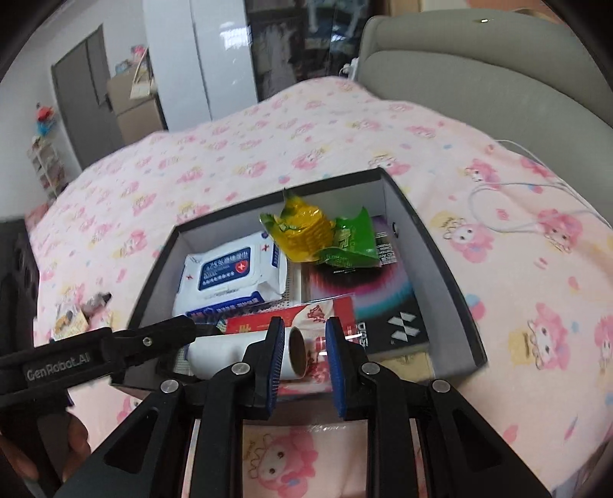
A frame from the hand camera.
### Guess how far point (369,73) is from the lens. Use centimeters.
81.3

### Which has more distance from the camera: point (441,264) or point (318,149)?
point (318,149)

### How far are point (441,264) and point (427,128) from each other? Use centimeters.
52.4

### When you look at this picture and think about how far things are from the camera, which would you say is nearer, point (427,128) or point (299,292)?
point (299,292)

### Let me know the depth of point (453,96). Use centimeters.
42.5

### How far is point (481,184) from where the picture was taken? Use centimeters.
31.7

